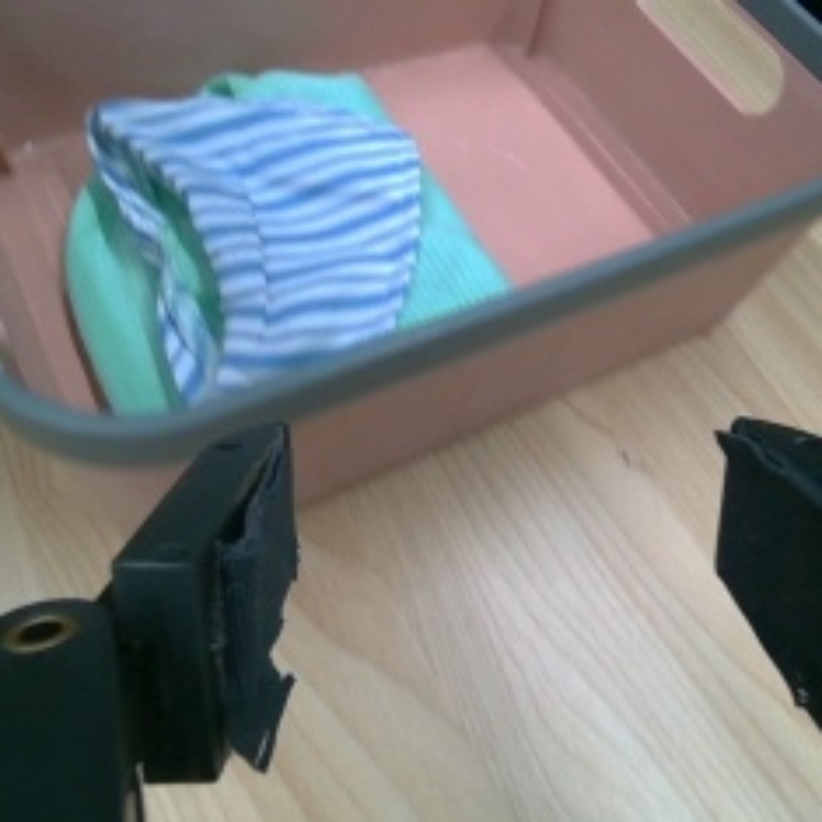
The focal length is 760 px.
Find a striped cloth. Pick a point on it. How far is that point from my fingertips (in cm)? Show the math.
Where the fingertips would meet: at (503, 463), depth ~ 11.2 cm
Striped cloth: at (292, 173), depth ~ 25.9 cm
Forward = object depth - fingertip depth = 25.9 - 11.2 = 14.7 cm
Right of the fingertips ~ -6.0 cm
Down from the fingertips ~ -9.1 cm
Distance = sqrt(forward**2 + right**2 + down**2) = sqrt(14.7**2 + (-6.0)**2 + (-9.1)**2) = 18.3 cm
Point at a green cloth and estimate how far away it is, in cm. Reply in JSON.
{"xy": [456, 271], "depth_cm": 25.3}
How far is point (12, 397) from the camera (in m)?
0.14
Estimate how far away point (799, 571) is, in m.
0.08
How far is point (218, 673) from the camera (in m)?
0.07
